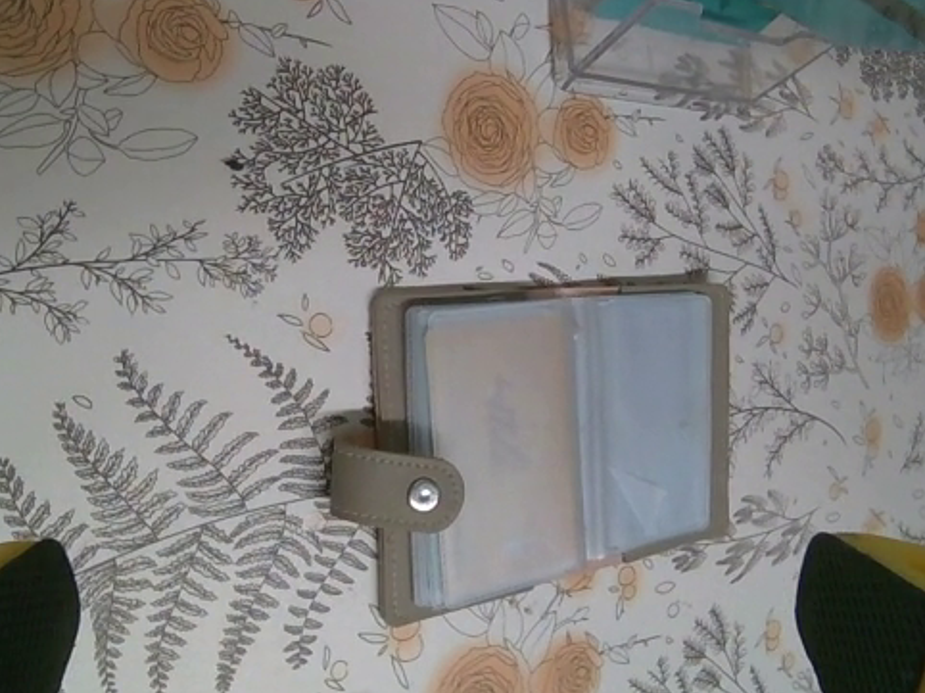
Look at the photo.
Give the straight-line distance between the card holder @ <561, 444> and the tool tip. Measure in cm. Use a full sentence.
Distance from the claw tips to the card holder @ <561, 444> is estimated at 17.2 centimetres.
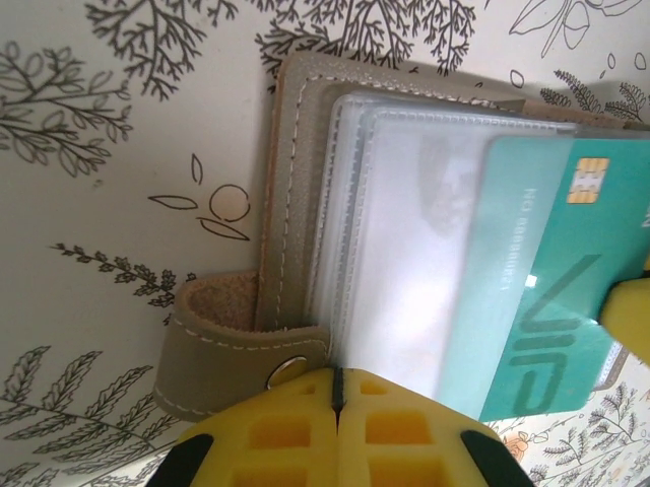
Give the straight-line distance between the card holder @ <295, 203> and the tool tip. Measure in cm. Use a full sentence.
Distance from the claw tips to the card holder @ <295, 203> is estimated at 4.7 centimetres.
